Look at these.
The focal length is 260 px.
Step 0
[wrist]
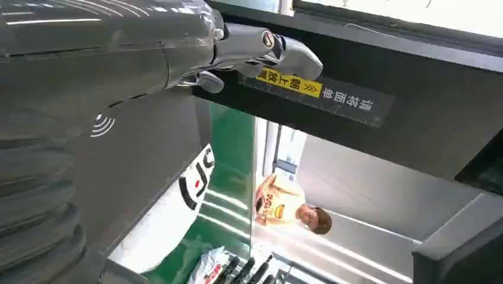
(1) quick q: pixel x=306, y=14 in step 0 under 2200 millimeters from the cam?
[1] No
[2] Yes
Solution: 1
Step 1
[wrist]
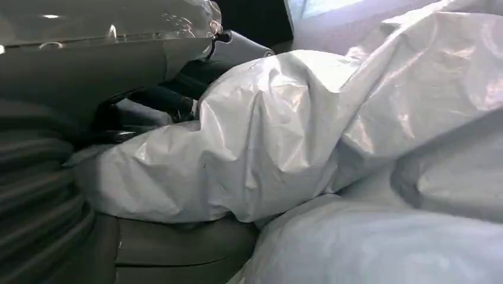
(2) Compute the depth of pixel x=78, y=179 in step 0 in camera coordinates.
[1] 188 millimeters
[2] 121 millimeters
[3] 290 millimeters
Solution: 3
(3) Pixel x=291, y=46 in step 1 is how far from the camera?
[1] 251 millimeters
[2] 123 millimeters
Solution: 1
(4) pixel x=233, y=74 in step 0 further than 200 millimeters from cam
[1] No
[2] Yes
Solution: 2
